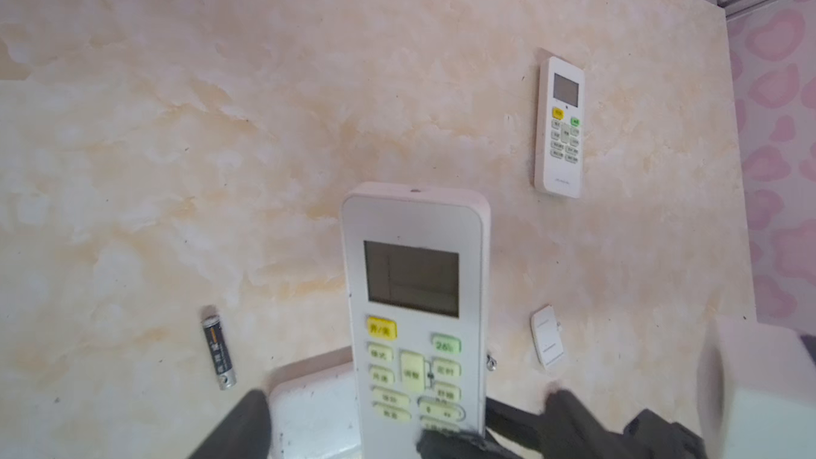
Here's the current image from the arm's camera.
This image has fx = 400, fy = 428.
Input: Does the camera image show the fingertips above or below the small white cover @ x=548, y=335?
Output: Below.
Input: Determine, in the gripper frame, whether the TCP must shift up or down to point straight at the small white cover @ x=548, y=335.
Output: down
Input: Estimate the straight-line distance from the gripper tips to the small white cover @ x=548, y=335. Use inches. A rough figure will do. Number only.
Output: 13
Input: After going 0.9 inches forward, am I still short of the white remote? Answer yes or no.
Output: Yes.
